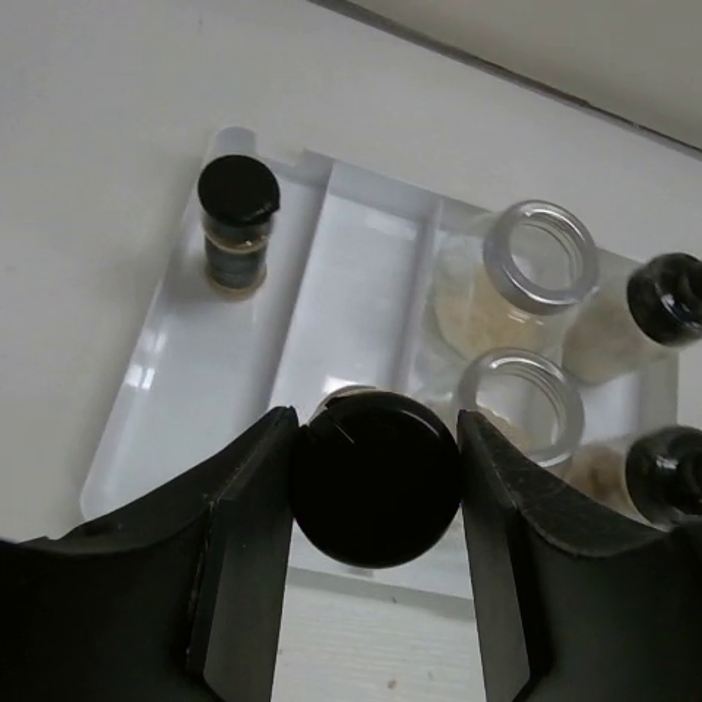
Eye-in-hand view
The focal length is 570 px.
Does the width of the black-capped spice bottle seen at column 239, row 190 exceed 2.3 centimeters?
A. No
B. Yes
B
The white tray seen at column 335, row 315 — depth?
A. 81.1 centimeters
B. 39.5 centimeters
B
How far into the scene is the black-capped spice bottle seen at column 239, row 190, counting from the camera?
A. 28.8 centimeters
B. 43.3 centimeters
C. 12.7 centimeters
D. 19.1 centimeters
A
